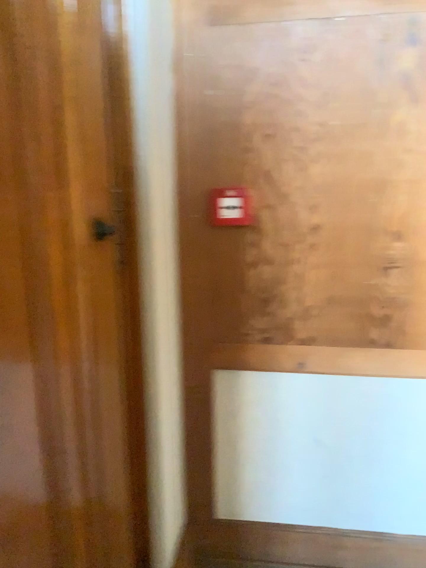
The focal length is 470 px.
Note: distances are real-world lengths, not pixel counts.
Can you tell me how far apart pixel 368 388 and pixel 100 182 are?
121 cm

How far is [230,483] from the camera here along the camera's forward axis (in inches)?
75.6

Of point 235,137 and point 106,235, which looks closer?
point 106,235

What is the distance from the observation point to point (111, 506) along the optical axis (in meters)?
1.37

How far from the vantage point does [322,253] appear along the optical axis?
5.45 ft

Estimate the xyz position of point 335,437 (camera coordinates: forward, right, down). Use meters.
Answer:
(1.81, 0.47, 0.61)

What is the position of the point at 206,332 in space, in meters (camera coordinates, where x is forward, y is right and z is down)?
(1.78, -0.02, 0.21)

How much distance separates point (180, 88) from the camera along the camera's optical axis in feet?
5.33

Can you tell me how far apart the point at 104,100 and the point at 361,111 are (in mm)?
829

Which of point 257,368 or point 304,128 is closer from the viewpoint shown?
point 304,128

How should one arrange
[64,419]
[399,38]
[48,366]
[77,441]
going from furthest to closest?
[399,38] → [77,441] → [64,419] → [48,366]

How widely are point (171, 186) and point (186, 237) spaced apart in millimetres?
211

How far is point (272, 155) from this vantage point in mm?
1619

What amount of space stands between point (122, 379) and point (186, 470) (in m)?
0.67

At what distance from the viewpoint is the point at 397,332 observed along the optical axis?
1680mm

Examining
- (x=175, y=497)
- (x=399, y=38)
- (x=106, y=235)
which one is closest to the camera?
(x=106, y=235)

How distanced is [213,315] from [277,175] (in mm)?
557

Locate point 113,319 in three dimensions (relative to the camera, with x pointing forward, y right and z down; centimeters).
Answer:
(144, -30, 13)

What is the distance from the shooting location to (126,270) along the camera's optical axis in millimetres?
1475

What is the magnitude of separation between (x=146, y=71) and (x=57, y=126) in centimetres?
52

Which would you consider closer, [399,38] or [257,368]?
[399,38]

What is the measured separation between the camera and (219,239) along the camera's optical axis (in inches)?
67.2

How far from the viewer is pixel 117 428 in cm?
140
